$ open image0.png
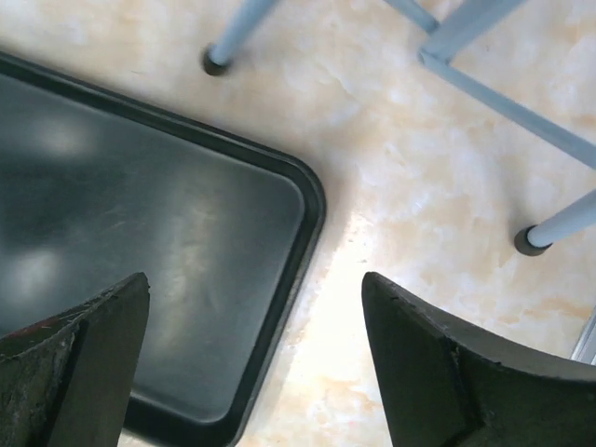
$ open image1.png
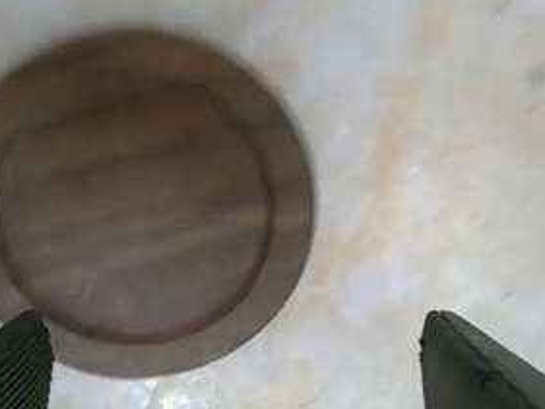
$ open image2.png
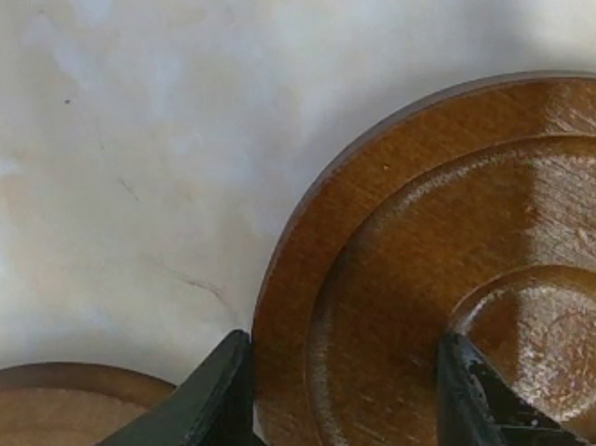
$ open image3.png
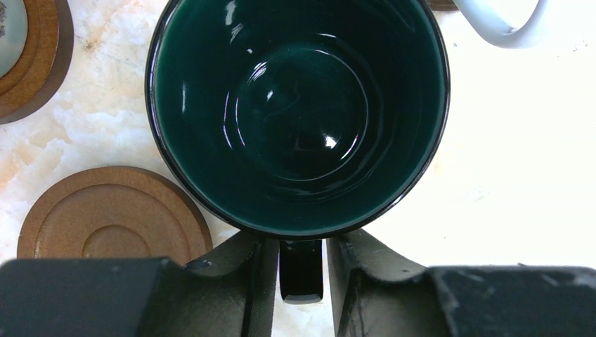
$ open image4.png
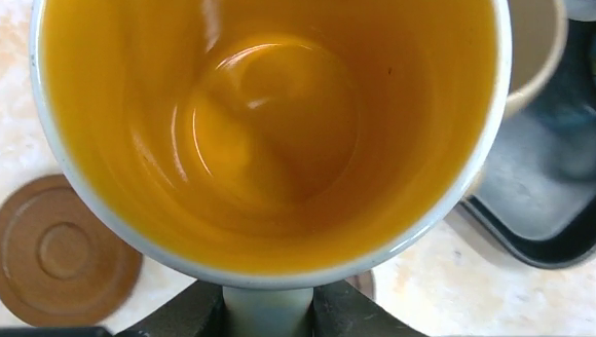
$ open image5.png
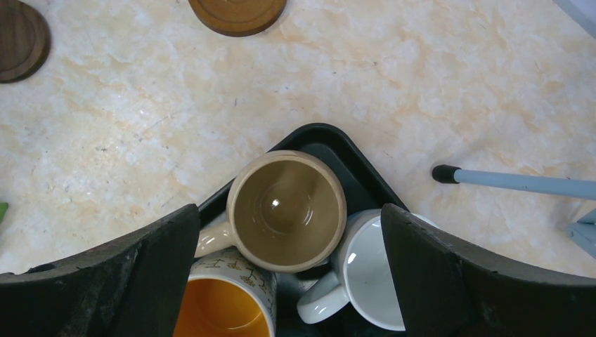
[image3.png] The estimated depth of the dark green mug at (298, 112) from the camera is 0.141 meters.
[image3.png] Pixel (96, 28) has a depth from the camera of 0.173 meters.
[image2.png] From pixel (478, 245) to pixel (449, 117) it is 0.024 meters.
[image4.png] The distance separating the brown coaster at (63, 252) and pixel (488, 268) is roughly 0.294 meters.
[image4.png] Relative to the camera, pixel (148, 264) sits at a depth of 0.304 meters.
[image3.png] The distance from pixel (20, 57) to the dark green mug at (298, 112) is 0.158 meters.
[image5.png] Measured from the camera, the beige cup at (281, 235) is 0.290 meters away.
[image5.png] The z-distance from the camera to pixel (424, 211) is 0.321 meters.
